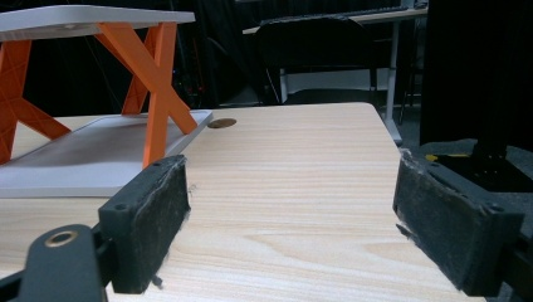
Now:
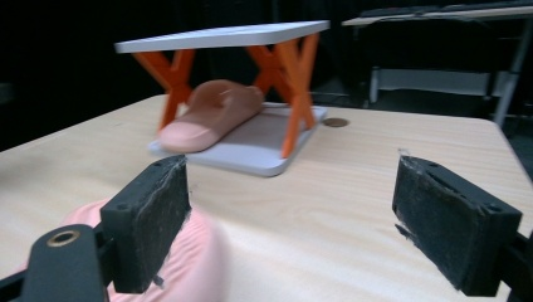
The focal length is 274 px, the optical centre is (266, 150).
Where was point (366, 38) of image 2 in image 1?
[260, 41]
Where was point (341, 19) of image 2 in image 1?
[242, 28]
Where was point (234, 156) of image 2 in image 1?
[83, 178]
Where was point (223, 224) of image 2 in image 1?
hidden
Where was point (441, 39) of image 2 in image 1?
[326, 38]
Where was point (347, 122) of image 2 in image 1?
[234, 122]
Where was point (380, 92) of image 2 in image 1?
[288, 96]
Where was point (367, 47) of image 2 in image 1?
[263, 50]
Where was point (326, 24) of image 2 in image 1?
[188, 15]
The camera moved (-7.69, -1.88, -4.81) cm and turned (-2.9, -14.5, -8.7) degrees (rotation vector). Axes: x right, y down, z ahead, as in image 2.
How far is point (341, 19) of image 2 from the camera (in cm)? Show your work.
Same point in image 1: (242, 28)
Lens distortion: small
Corrected for the turn = (242, 28) rotated by (2.9, 14.5, 8.7) degrees = (333, 12)
Parallax in x = 333 - 341 = -8 px, too small to triangulate
Depth ≈ 200.5 cm
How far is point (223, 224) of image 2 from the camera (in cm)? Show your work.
Same point in image 1: hidden, so can't triangulate
Depth ≈ 28.3 cm
